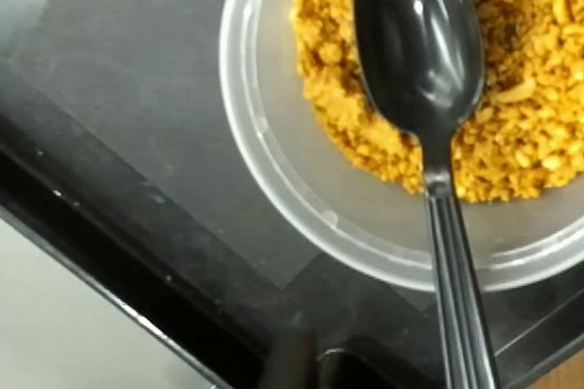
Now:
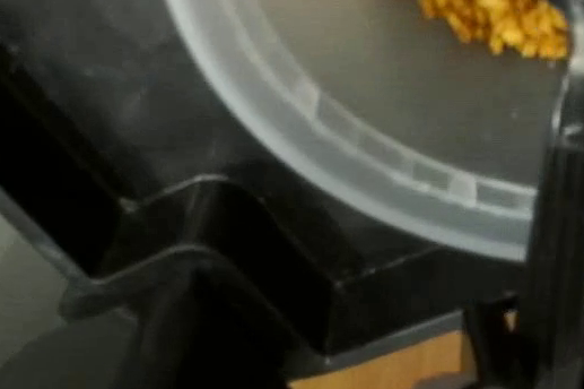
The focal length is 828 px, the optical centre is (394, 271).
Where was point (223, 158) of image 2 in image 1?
[339, 339]
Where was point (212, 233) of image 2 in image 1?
[336, 382]
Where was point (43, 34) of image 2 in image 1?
[233, 292]
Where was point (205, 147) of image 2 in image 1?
[327, 335]
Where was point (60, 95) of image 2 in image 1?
[246, 322]
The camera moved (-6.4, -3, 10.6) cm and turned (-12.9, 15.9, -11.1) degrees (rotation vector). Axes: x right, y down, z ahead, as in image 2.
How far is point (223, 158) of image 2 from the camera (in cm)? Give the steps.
In image 1: (339, 339)
Lens distortion: small
With the camera's turn undone = (339, 339) rotated by (12.9, -15.9, 11.1) degrees = (102, 114)
Shift in x = 102 - 223 = -121 px
Pixels from centre = 102 - 394 = -292 px
Depth = (focal length * move right - pixels from centre * move ahead) / shift = (828 * (-6.4) - (-292) * 10.6) / (-121) = (-5299.2 - (-3095.2)) / (-121) = -2204 / (-121) = 18.2 cm
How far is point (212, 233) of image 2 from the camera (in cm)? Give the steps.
In image 1: (336, 382)
Lens distortion: small
With the camera's turn undone = (336, 382) rotated by (12.9, -15.9, 11.1) degrees = (92, 158)
Shift in x = 92 - 212 = -120 px
Pixels from centre = 92 - 394 = -302 px
Depth = (focal length * move right - pixels from centre * move ahead) / shift = (828 * (-6.4) - (-302) * 10.6) / (-120) = (-5299.2 - (-3201.2)) / (-120) = -2098 / (-120) = 17.5 cm
